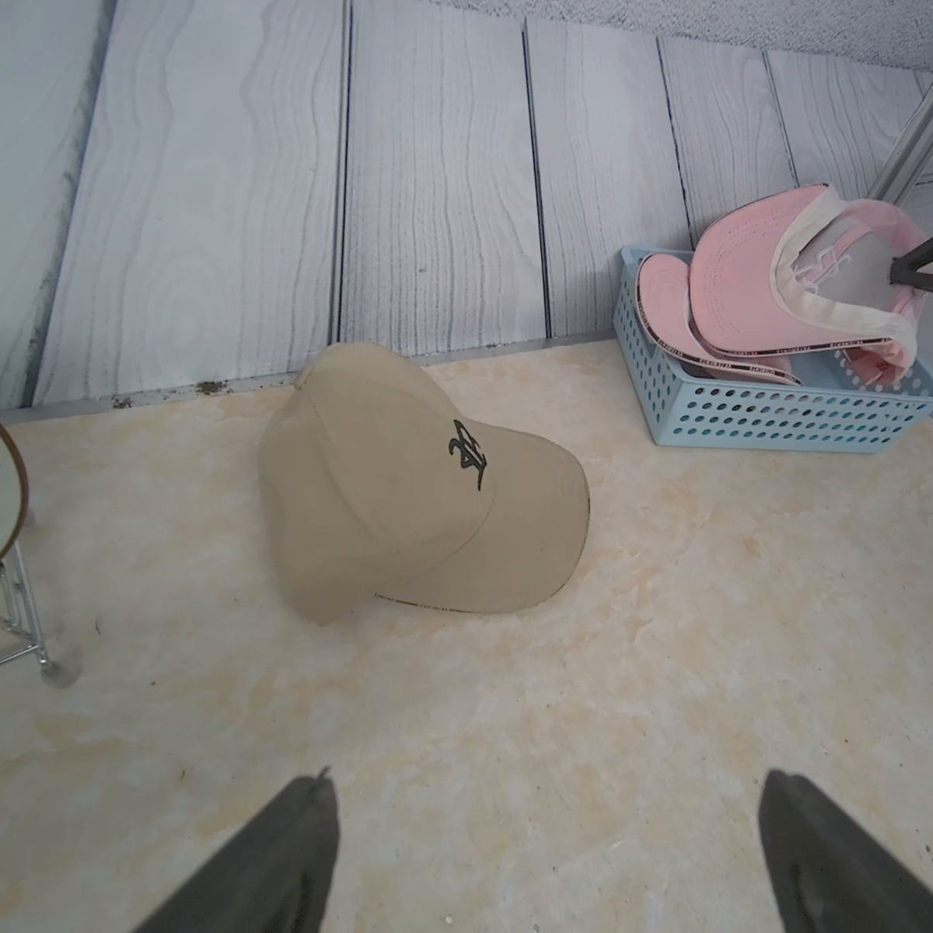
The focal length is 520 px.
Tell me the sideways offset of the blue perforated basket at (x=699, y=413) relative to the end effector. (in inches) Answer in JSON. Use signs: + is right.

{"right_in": 5.8}

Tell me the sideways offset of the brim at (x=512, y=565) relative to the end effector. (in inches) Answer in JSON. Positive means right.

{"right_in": -0.6}

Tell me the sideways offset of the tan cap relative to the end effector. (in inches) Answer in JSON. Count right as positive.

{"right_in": -2.6}

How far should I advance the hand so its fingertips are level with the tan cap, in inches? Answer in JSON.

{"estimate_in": 8.7}

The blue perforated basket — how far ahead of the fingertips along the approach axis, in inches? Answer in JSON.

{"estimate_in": 14.9}

